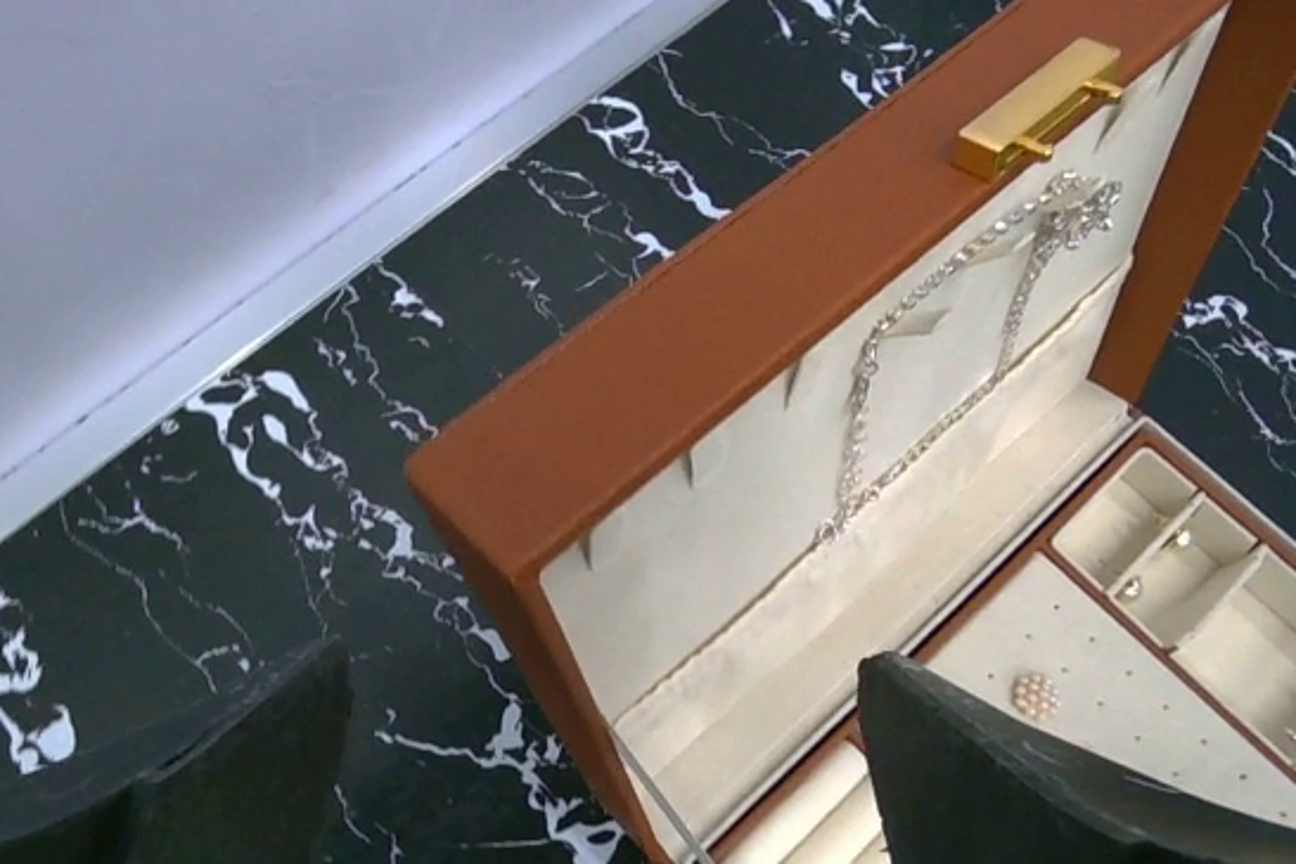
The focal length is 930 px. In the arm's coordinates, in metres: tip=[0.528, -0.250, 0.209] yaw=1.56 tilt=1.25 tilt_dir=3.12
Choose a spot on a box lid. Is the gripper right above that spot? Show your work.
Box lid: pixel (650, 474)
Where the gripper would land: (604, 718)
Gap right in the picture ≈ 0.006 m
Gap up in the picture ≈ 0.021 m
Picture right, in the arm's axes = (cos(yaw), sin(yaw)) = (cos(1.56), sin(1.56)) = (0.011, 1.000)
Picture up, in the arm's axes = (-sin(yaw), cos(yaw)) = (-1.000, 0.011)
Move = gap right · picture right + gap up · picture up = 0.006 · (0.011, 1.000) + 0.021 · (-1.000, 0.011) = (-0.021, 0.006) m
Target = tip + move = (0.528, -0.250) + (-0.021, 0.006) = (0.507, -0.244) m
Distance to move = √((-0.021)² + 0.006²) = 0.022 m
Lined up (within 0.02 m)? 0.022 ≥ 0.02, so no
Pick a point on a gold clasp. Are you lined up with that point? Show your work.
Gold clasp: pixel (1019, 126)
Where the gripper would land: (604, 718)
Gap right in the picture ≈ 0.063 m
Gap up in the picture ≈ 0.078 m
Picture right, in the arm's axes = (cos(yaw), sin(yaw)) = (cos(1.56), sin(1.56)) = (0.011, 1.000)
Picture up, in the arm's axes = (-sin(yaw), cos(yaw)) = (-1.000, 0.011)
Move = gap right · picture right + gap up · picture up = 0.063 · (0.011, 1.000) + 0.078 · (-1.000, 0.011) = (-0.077, 0.064) m
Target = tip + move = (0.528, -0.250) + (-0.077, 0.064) = (0.451, -0.186) m
Distance to move = √((-0.077)² + 0.064²) = 0.100 m
Lined up (within 0.02 m)? 0.100 ≥ 0.02, so no
